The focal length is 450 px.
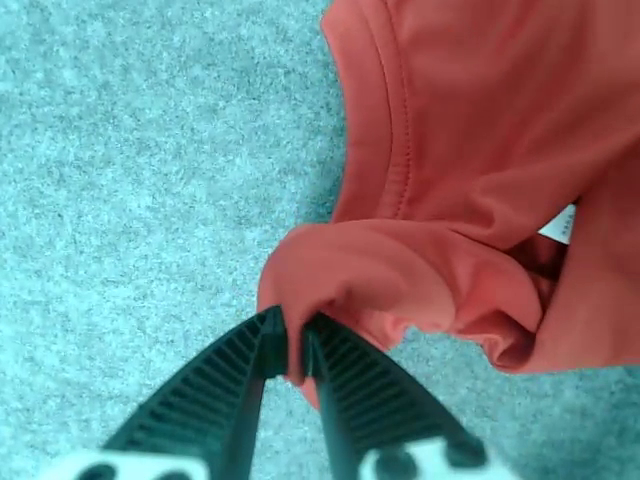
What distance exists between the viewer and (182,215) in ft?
0.644

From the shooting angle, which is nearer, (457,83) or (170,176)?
(457,83)

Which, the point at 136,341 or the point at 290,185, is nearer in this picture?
the point at 290,185

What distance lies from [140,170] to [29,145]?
1.91 inches

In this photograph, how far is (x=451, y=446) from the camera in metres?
0.077

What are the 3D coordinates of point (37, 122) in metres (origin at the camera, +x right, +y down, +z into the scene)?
(-0.118, -0.050, 0.189)

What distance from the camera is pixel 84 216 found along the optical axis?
20.0cm

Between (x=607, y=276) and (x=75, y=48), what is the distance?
0.220 meters

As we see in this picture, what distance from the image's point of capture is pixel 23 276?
21.0 cm

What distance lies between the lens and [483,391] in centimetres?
20.8

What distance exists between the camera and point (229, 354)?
0.106m

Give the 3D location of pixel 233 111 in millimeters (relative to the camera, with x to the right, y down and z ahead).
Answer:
(-34, -52, 183)

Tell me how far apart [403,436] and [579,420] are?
0.172 meters

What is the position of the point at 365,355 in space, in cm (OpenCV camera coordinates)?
(1.1, 2.7, 10.7)

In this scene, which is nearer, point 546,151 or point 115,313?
point 546,151

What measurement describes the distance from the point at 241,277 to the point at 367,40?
0.110 meters

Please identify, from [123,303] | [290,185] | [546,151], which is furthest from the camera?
[123,303]

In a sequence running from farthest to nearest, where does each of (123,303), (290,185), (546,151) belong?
1. (123,303)
2. (290,185)
3. (546,151)

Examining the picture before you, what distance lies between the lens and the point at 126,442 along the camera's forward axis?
0.080 m

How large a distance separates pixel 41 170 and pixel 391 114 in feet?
0.492

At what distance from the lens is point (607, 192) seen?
0.161 meters

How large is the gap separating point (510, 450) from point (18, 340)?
242 mm

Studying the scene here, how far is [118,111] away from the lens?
7.32 inches
